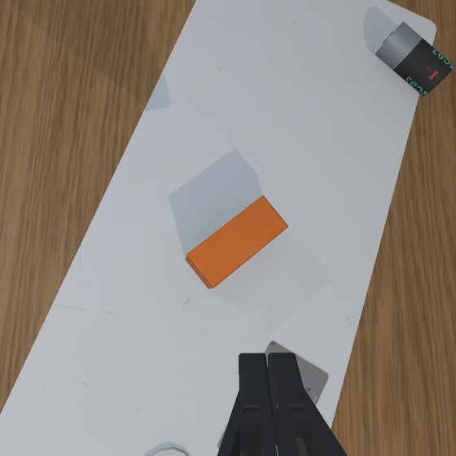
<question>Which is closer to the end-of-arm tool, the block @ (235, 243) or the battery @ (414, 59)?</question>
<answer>The block</answer>
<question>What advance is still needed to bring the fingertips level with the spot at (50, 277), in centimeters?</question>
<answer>About 12.8 cm</answer>
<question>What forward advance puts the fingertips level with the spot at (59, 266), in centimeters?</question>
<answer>About 13.3 cm</answer>
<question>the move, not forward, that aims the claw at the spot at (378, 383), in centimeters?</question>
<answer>10.5 cm right / 11.9 cm down</answer>
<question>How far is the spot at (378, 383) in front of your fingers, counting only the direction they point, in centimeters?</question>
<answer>About 12.4 cm</answer>
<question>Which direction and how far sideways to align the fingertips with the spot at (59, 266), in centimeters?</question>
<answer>14.1 cm left</answer>
